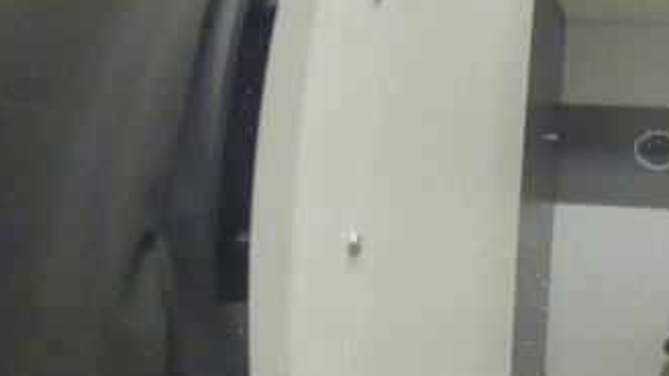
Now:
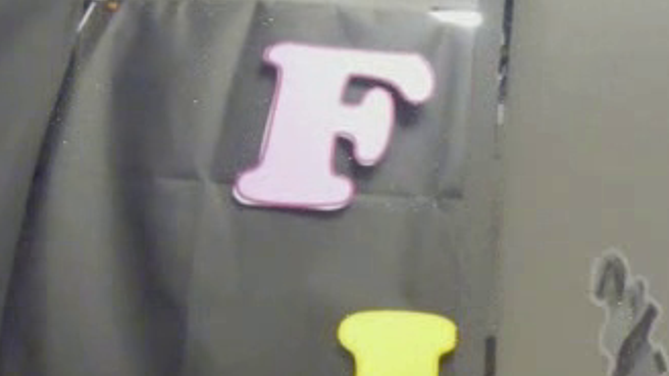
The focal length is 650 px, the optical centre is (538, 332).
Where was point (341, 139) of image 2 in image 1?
out of view
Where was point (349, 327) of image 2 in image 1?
hidden
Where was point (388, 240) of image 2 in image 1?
hidden
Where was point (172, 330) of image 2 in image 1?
hidden
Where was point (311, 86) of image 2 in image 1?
out of view
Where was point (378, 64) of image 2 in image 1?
out of view
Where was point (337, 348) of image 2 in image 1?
hidden
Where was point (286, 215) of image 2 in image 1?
hidden
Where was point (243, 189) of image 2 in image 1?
hidden
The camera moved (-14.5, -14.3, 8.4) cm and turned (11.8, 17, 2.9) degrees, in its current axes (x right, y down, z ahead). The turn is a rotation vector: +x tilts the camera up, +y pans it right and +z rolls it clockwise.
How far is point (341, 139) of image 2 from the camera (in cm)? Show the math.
Same point in image 1: out of view, so can't triangulate
Depth ≈ 97.8 cm
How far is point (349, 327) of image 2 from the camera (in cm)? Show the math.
Same point in image 1: hidden, so can't triangulate
Depth ≈ 91.3 cm
